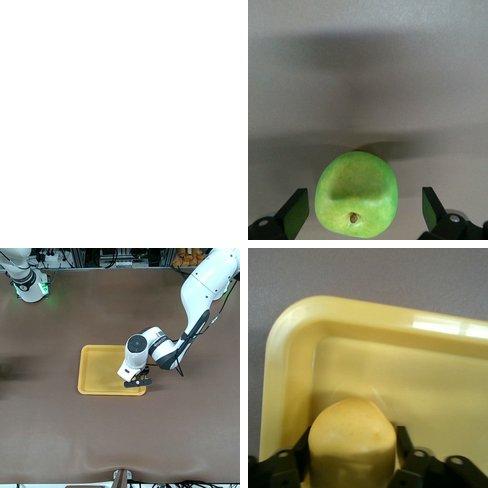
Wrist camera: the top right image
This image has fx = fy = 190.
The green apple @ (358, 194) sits 0.007 meters from the gripper's fingertips.
